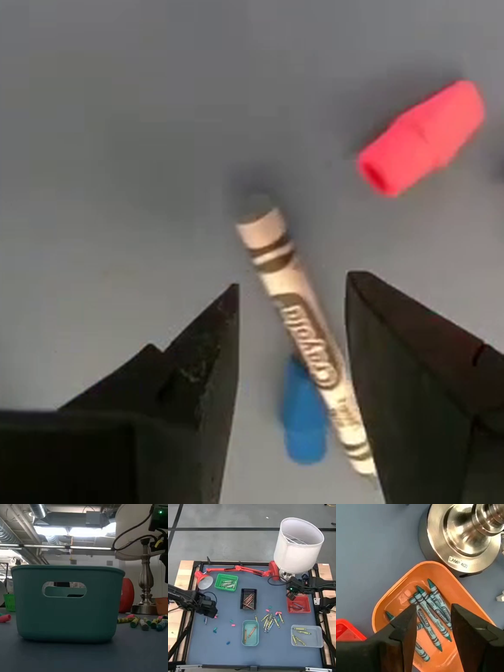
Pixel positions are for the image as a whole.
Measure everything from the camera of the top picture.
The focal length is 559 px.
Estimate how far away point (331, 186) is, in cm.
11.4
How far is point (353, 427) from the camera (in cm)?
13.1
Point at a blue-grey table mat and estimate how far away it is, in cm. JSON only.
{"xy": [17, 90], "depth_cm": 10.3}
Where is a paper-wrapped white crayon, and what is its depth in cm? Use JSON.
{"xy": [302, 327], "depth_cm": 11.9}
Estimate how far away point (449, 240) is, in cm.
12.1
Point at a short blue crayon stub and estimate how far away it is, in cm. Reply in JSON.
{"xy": [305, 411], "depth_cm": 12.8}
